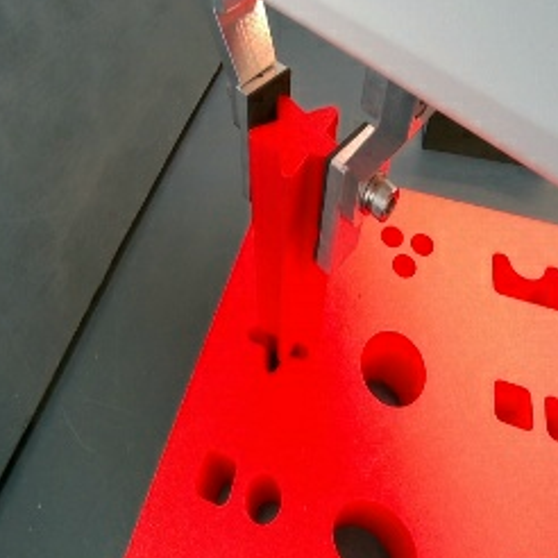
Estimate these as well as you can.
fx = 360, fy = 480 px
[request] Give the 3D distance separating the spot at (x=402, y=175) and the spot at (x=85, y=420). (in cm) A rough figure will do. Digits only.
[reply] 31
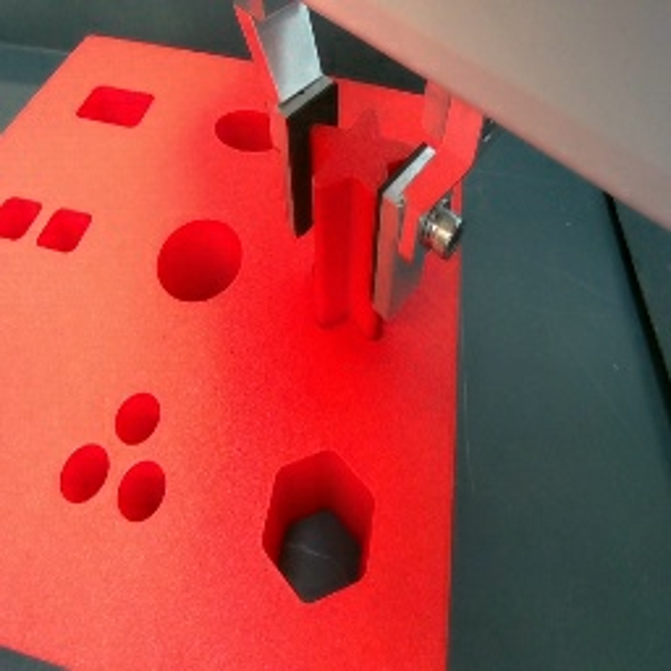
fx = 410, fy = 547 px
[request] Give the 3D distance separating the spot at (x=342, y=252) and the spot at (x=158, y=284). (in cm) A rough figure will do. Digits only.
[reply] 8
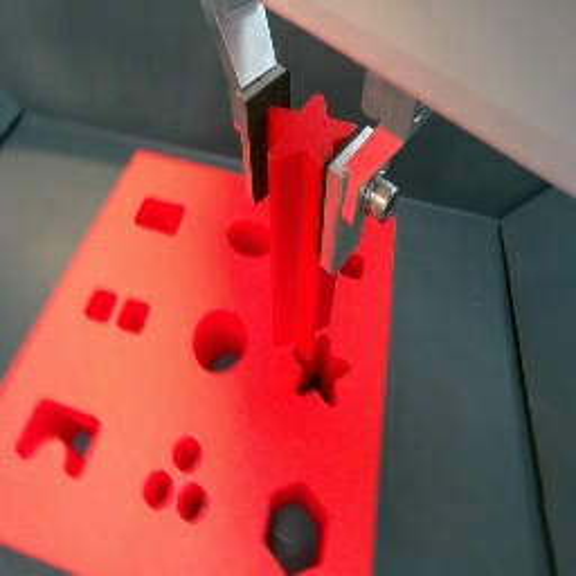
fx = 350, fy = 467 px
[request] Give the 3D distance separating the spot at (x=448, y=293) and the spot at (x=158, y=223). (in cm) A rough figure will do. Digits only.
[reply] 26
